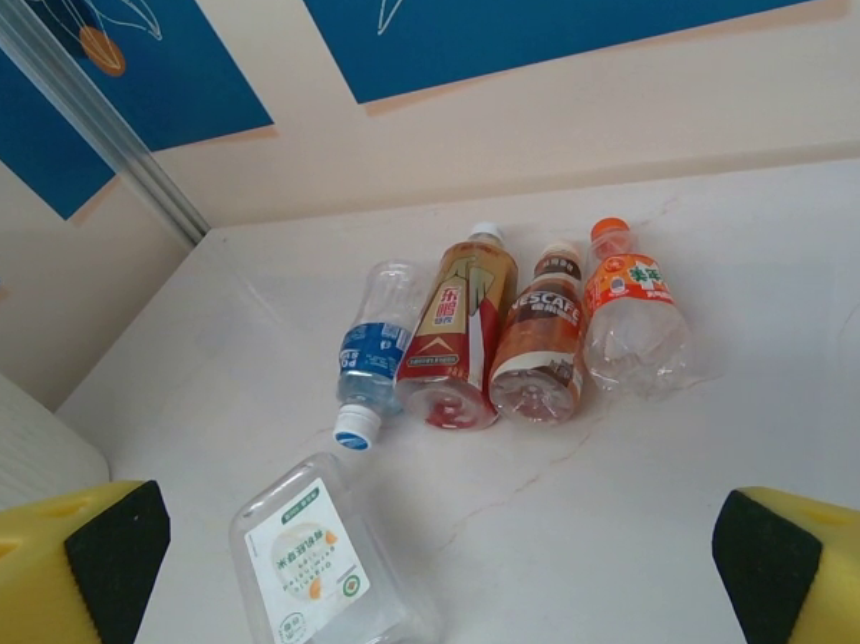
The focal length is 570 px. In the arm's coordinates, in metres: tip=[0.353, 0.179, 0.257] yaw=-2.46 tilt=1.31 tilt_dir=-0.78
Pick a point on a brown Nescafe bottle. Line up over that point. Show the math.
Brown Nescafe bottle: at (540, 336)
Going straight down, the gripper lands: below the picture
Offset right in the picture: about -0.004 m
Offset up in the picture: about 0.206 m
Picture right, in the arm's axes = (cos(yaw), sin(yaw)) = (cos(-2.46), sin(-2.46)) = (-0.777, -0.630)
Picture up, in the arm's axes = (-sin(yaw), cos(yaw)) = (0.630, -0.777)
Move = offset right * picture right + offset up * picture up = -0.004 * (-0.777, -0.630) + 0.206 * (0.630, -0.777) = (0.133, -0.158) m
New position = tip + move = (0.353, 0.179) + (0.133, -0.158) = (0.486, 0.021) m
Length of the move = sqrt(0.133^2 + (-0.158)^2) = 0.207 m
Already lined up (within 0.02 m)? 0.207 >= 0.02, so no
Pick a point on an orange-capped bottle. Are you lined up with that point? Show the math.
Orange-capped bottle: at (629, 311)
Going straight down, the gripper lands: below the picture
Offset right in the picture: about 0.052 m
Offset up in the picture: about 0.208 m
Picture right, in the arm's axes = (cos(yaw), sin(yaw)) = (cos(-2.46), sin(-2.46)) = (-0.777, -0.630)
Picture up, in the arm's axes = (-sin(yaw), cos(yaw)) = (0.630, -0.777)
Move = offset right * picture right + offset up * picture up = 0.052 * (-0.777, -0.630) + 0.208 * (0.630, -0.777) = (0.091, -0.194) m
New position = tip + move = (0.353, 0.179) + (0.091, -0.194) = (0.444, -0.015) m
Length of the move = sqrt(0.091^2 + (-0.194)^2) = 0.214 m
Lined up (within 0.02 m)? 0.214 >= 0.02, so no
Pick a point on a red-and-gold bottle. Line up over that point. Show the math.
Red-and-gold bottle: at (454, 326)
Going straight down, the gripper lands: below the picture
Offset right in the picture: about -0.060 m
Offset up in the picture: about 0.231 m
Picture right, in the arm's axes = (cos(yaw), sin(yaw)) = (cos(-2.46), sin(-2.46)) = (-0.777, -0.630)
Picture up, in the arm's axes = (-sin(yaw), cos(yaw)) = (0.630, -0.777)
Move = offset right * picture right + offset up * picture up = -0.060 * (-0.777, -0.630) + 0.231 * (0.630, -0.777) = (0.192, -0.142) m
New position = tip + move = (0.353, 0.179) + (0.192, -0.142) = (0.545, 0.037) m
Length of the move = sqrt(0.192^2 + (-0.142)^2) = 0.239 m
Already lined up (within 0.02 m)? 0.239 >= 0.02, so no
